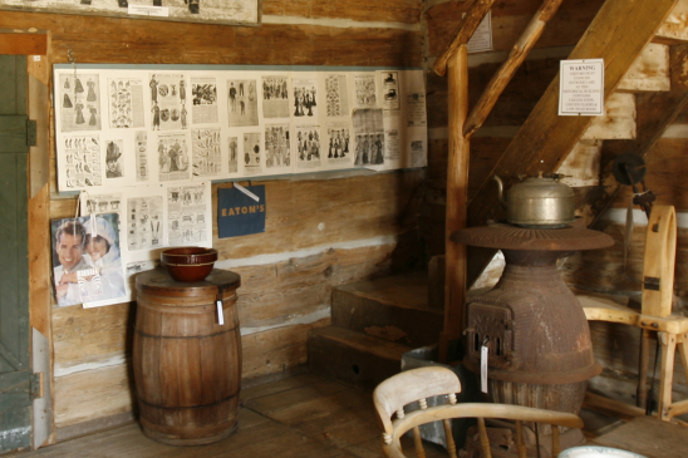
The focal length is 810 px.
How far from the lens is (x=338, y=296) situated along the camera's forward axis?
4.91m

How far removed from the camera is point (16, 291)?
364 centimetres

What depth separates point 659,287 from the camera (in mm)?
3545

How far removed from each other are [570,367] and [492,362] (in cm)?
29

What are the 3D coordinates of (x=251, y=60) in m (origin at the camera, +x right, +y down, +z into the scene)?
(-0.51, -0.92, 4.37)

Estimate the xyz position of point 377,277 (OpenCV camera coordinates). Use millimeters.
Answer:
(197, 294, 5177)

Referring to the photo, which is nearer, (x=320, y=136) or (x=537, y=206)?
(x=537, y=206)

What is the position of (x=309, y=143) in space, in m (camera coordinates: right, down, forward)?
(-0.20, -0.49, 4.64)

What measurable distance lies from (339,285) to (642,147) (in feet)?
6.15

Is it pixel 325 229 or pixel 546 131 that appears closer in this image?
pixel 546 131

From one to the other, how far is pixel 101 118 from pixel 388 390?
222 centimetres

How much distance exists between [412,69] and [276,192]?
1.28 metres

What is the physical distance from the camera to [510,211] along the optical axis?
3.49m

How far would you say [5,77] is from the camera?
3.48 metres

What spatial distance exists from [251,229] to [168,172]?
635 mm

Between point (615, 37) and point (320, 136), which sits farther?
point (320, 136)

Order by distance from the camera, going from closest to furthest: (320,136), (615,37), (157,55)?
(615,37) < (157,55) < (320,136)

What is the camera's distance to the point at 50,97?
3607 mm

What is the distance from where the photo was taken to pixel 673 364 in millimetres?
3747

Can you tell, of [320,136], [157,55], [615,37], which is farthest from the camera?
[320,136]

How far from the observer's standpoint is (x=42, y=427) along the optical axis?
3783 millimetres

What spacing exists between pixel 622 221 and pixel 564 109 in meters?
1.03

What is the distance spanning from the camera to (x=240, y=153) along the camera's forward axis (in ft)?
14.2
